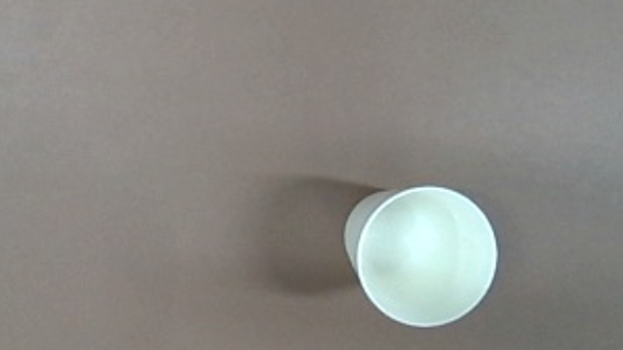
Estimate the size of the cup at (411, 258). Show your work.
Real size ~ 7.8 cm
Edge pixels: (354, 266), (497, 247)
Size in the image = sqrt((497 - 354)**2 + (266 - 247)**2) = 144 px
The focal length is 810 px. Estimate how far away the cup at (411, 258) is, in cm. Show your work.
Depth = focal length * real size / size in the image = 810 * 7.8 / 144 = 43.9 cm
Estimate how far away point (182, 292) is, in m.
0.52
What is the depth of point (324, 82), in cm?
51.4
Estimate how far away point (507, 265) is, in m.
0.53
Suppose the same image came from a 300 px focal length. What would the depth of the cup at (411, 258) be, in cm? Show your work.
Depth = focal length * real size / size in the image = 300 * 7.8 / 144 = 16.2 cm
